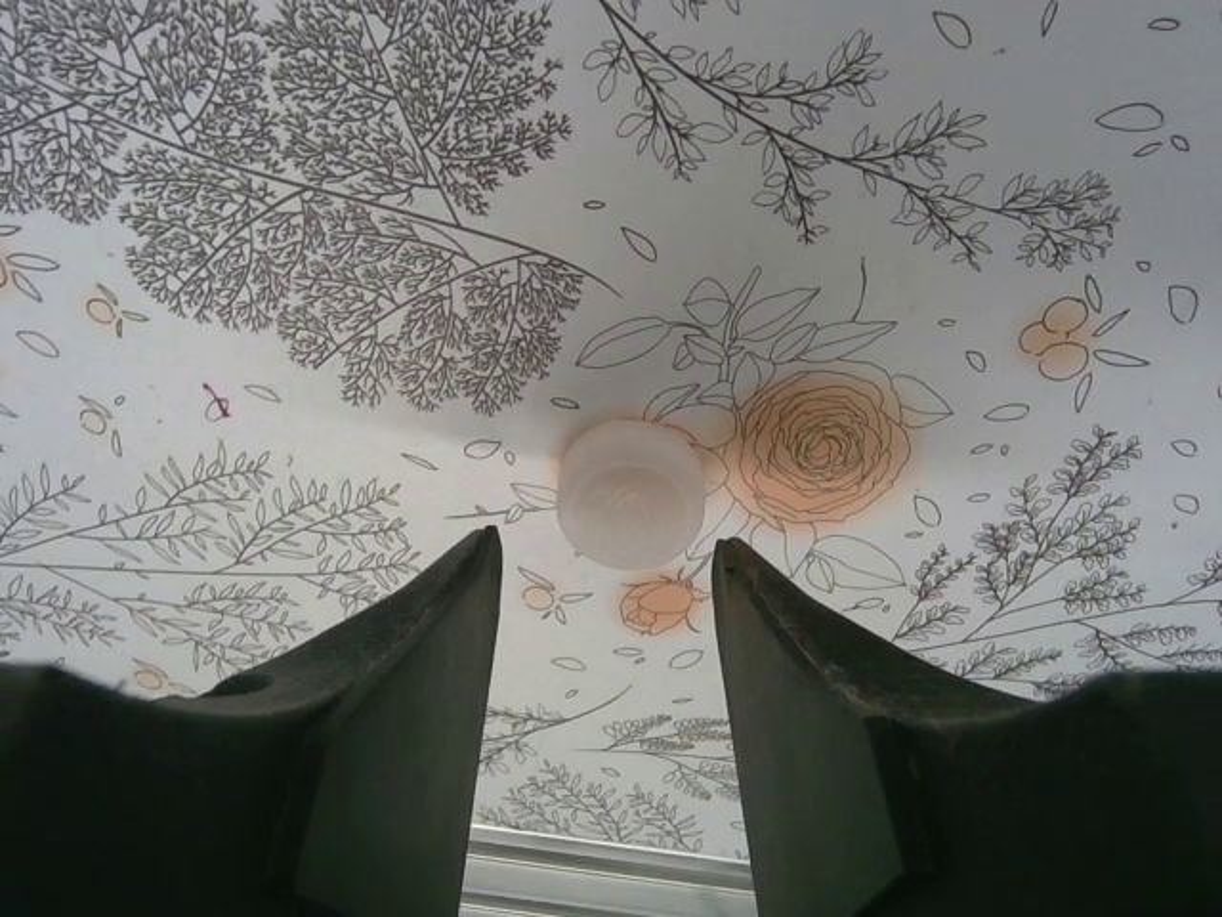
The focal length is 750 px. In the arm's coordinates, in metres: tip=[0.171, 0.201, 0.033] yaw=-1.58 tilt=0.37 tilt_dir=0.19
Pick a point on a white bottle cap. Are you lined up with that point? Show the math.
White bottle cap: pixel (632, 493)
Spot straight below the gripper: (611, 516)
Offset right in the picture ≈ 0.004 m
Offset up in the picture ≈ 0.005 m
Picture right, in the arm's axes = (cos(yaw), sin(yaw)) = (cos(-1.58), sin(-1.58)) = (-0.009, -1.000)
Picture up, in the arm's axes = (-sin(yaw), cos(yaw)) = (1.000, -0.009)
Move = offset right · picture right + offset up · picture up = 0.004 · (-0.009, -1.000) + 0.005 · (1.000, -0.009) = (0.005, -0.004) m
New position = tip + move = (0.171, 0.201) + (0.005, -0.004) = (0.176, 0.197) m
Length of the move = √(0.005² + (-0.004)²) = 0.006 m
Lined up (within 0.02 m)? 0.006 < 0.02, so yes
